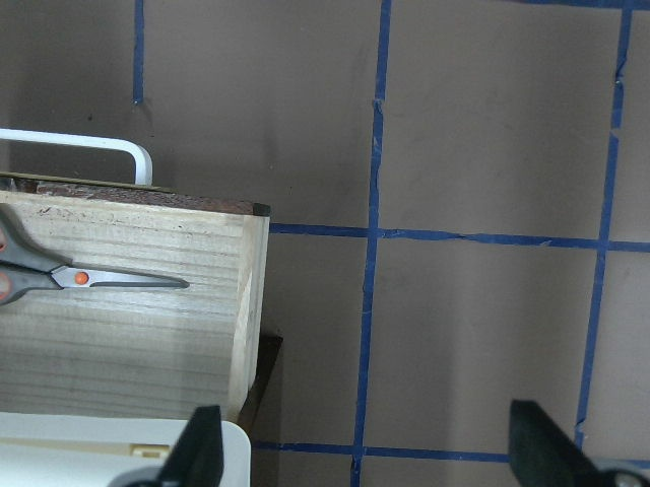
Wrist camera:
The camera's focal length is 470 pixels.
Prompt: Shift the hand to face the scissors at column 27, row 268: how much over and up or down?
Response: Correction is 25 cm left and 1 cm up.

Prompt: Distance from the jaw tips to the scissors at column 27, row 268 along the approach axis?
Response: Looks like 21 cm.

